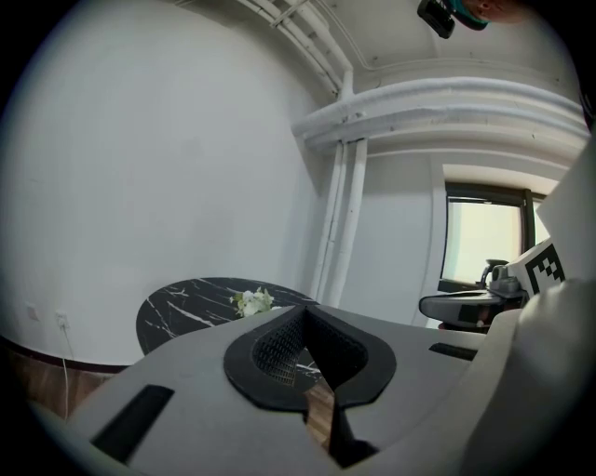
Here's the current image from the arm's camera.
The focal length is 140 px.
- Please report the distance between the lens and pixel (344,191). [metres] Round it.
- 1.04 metres
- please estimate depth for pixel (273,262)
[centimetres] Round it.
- 110 centimetres
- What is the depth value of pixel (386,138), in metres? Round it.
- 0.94 metres
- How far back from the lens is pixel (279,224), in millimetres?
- 1109 millimetres
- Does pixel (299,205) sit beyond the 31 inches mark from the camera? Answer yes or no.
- yes
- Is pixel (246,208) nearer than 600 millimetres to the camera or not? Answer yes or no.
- no
